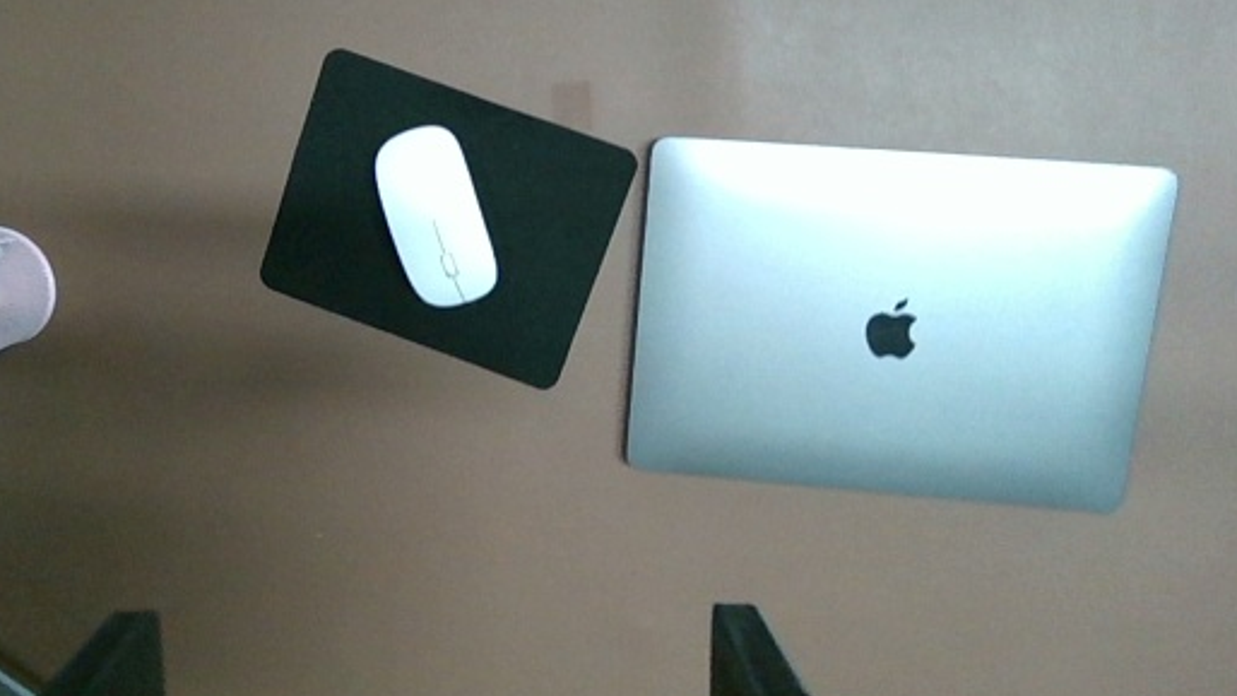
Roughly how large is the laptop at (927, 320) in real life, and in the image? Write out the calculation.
Physical size ≈ 30.3 cm
Edges: (640, 295), (1150, 341)
Apparent size = √((1150 - 640)² + (341 - 295)²) = 512 px
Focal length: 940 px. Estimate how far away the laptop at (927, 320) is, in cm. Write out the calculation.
Depth = focal length × physical size / apparent size = 940 × 30.3 / 512 = 55.6 cm
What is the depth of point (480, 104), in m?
0.578
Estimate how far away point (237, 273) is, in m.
0.616
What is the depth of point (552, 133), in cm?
57.6
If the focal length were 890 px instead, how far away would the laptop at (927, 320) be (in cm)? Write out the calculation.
Depth = focal length × physical size / apparent size = 890 × 30.3 / 512 = 52.7 cm
